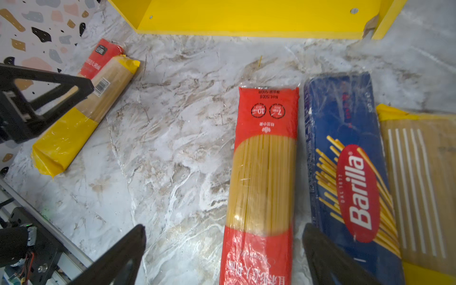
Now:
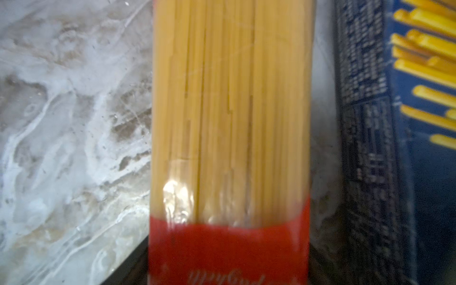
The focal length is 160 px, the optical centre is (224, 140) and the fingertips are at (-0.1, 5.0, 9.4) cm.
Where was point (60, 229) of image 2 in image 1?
[185, 227]
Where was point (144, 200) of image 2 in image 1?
[219, 221]
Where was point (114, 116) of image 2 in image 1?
[212, 183]
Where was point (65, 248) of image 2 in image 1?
[185, 236]
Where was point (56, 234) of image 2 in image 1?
[183, 229]
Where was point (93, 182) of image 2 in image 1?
[200, 209]
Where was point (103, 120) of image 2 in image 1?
[208, 184]
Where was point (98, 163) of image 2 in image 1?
[203, 201]
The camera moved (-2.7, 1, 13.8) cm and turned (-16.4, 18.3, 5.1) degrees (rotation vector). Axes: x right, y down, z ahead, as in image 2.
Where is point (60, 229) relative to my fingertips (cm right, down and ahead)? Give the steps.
In image 1: (185, 227)
Lens distortion: small
Without the rotation = (185, 227) rotated by (16.4, -18.3, -5.1) degrees = (139, 186)
Parallax in x = 139 - 60 = 79 px
Pixels from centre = 139 - 224 = -85 px
Depth = (focal length × move right - pixels from centre × move ahead) / parallax = (160 × (-2.7) - (-85) × 13.8) / 79 = (-432 - (-1173)) / 79 = 741 / 79 = 9.4 cm
Right of the camera ≈ -9.7 cm
Down from the camera ≈ 4.9 cm
Offset = (right, down, depth) - fingertips = (-9.7, 4.9, 9.4) - (-0.1, 5.0, 9.4) = (-9.6, -0.1, 0.0) cm
Is that point where the fingertips would close? no
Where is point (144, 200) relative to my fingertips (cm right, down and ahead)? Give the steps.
In image 1: (219, 221)
Lens distortion: small, but non-square pixels can throw off triangulation
Estimated depth ≈ 9.8 cm
Right of the camera ≈ -4.9 cm
Down from the camera ≈ 3.4 cm
Offset = (right, down, depth) - fingertips = (-4.9, 3.4, 9.8) - (-0.1, 5.0, 9.4) = (-4.8, -1.6, 0.4) cm
Is that point where the fingertips would close? maybe
